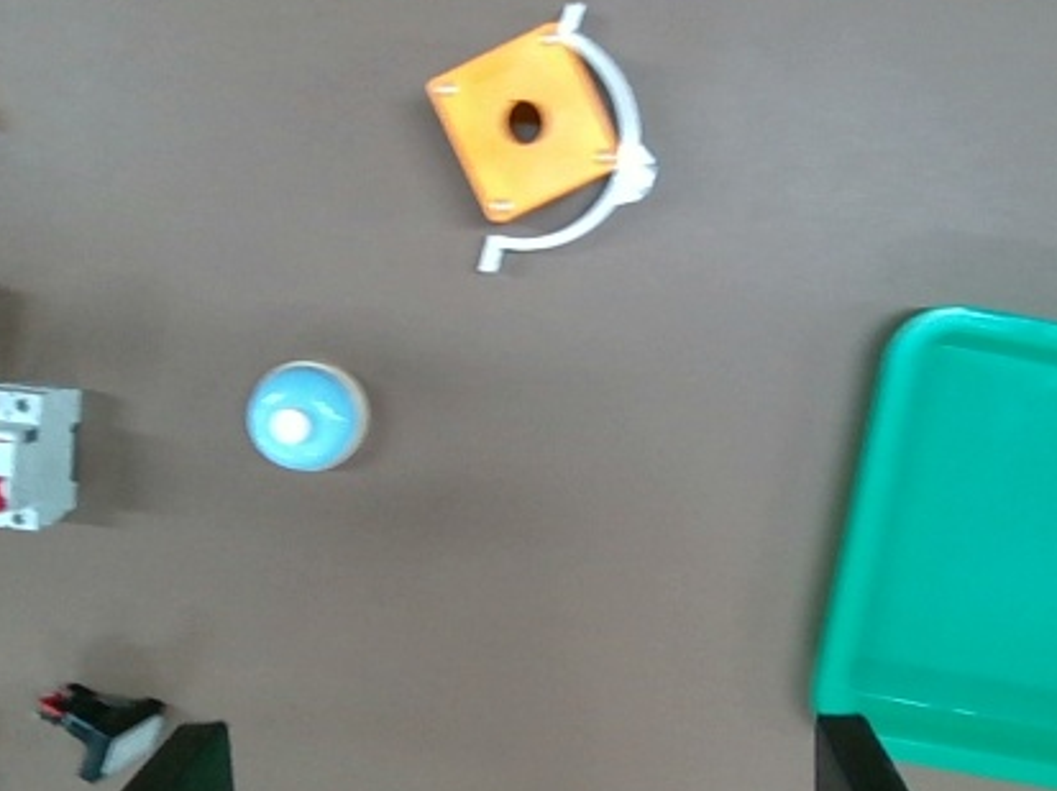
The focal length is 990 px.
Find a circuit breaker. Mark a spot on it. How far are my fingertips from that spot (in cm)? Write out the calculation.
Where the fingertips would meet: at (524, 735), depth ≈ 16.4 cm
Circuit breaker: at (11, 459), depth ≈ 51.7 cm
Forward = object depth - fingertip depth = 51.7 - 16.4 = 35.3 cm
Right of the fingertips ≈ -29.3 cm
Down from the fingertips ≈ -1.5 cm
Distance = sqrt(forward^2 + right^2 + down^2) = sqrt(35.3^2 + (-29.3)^2 + (-1.5)^2) = 45.9 cm
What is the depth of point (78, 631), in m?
0.596
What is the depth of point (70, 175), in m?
0.561
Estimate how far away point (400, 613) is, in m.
0.590
